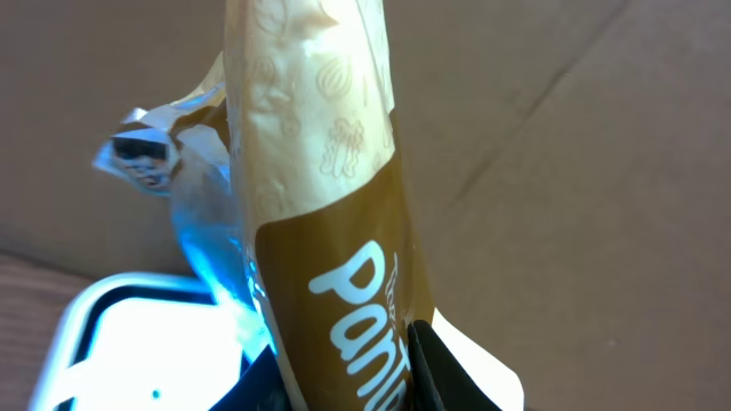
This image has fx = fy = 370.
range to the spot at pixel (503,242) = 0.239m.
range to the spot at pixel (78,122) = 0.198m.
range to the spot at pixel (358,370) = 0.067m.
